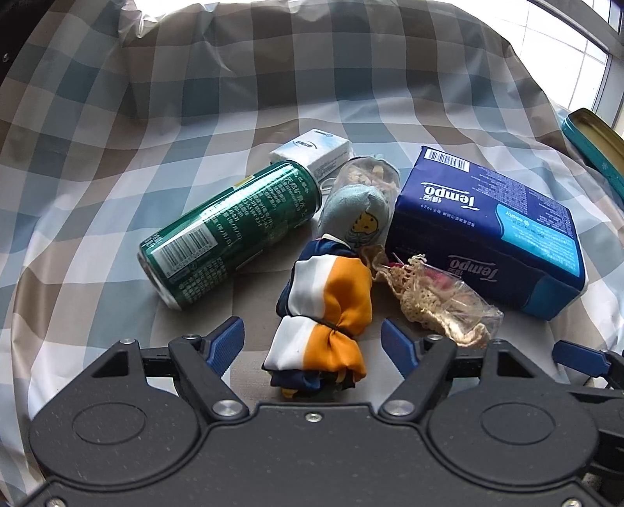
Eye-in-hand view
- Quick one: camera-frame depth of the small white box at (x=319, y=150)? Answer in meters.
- roughly 0.275 m
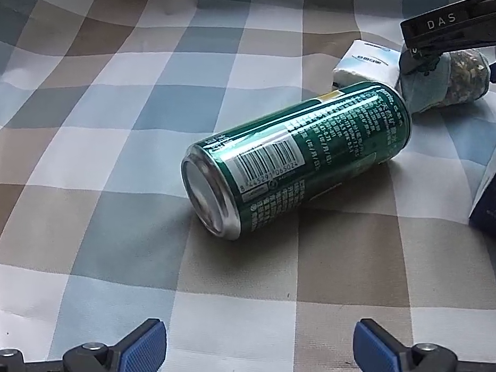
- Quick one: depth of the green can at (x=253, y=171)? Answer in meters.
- roughly 0.189 m
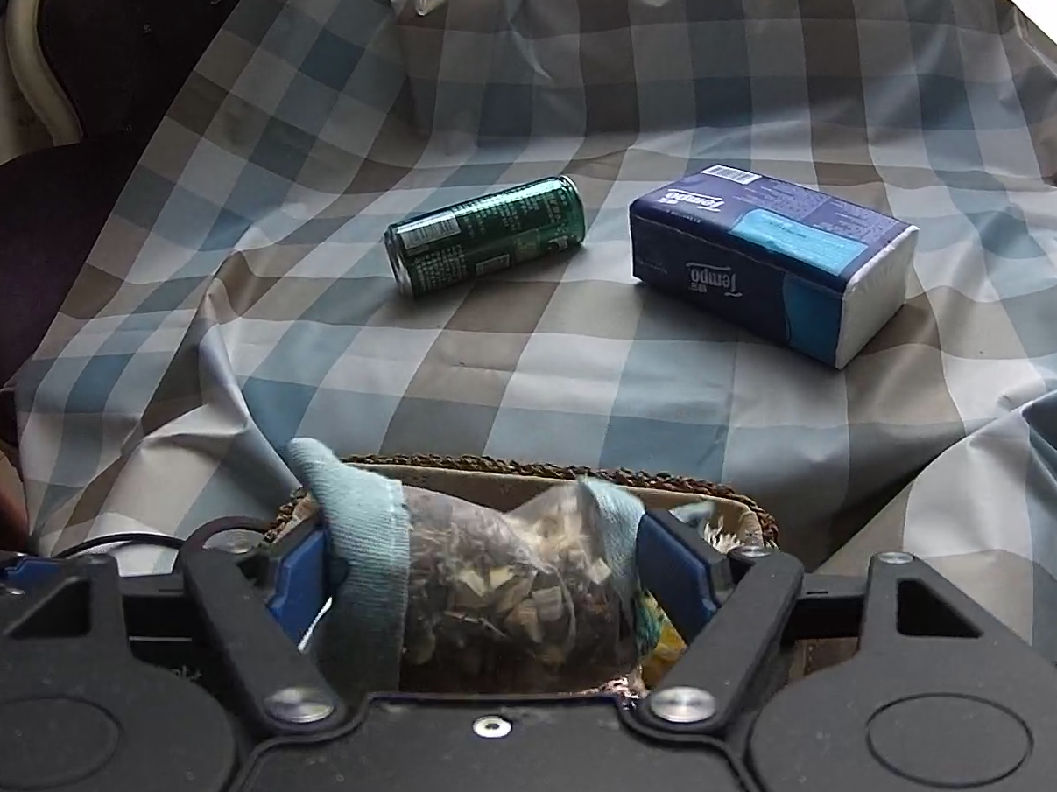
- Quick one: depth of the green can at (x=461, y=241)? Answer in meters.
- roughly 0.446 m
